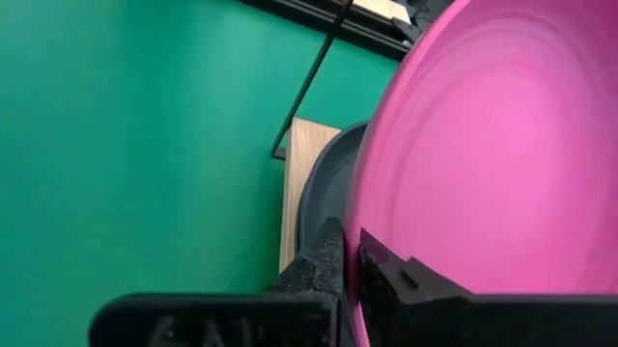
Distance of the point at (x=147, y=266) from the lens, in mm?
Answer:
185mm
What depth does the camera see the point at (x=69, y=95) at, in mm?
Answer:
217mm
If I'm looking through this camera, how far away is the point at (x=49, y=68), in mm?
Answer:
221mm
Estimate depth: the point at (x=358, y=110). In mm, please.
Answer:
338mm
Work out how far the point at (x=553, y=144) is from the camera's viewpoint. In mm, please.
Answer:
144mm
